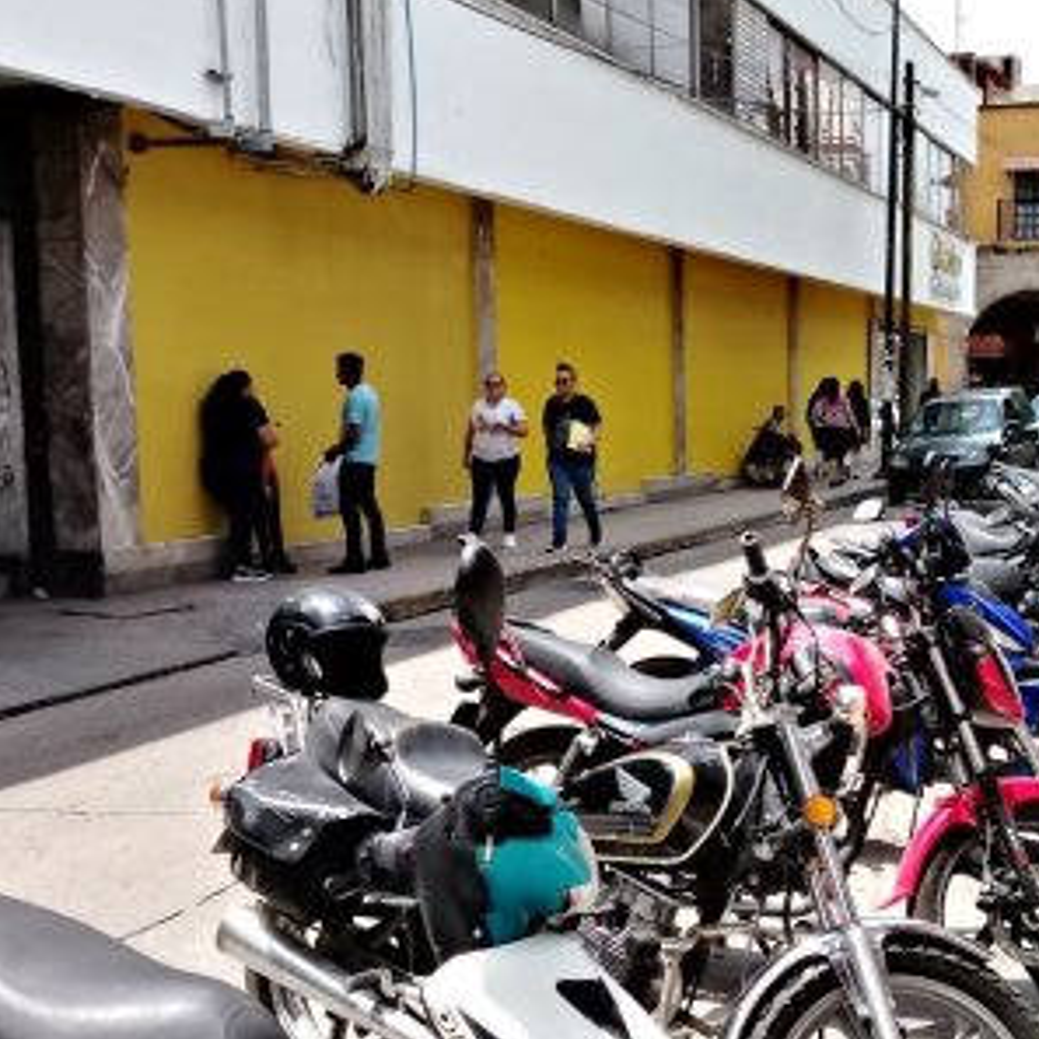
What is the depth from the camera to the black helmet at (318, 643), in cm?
500.4
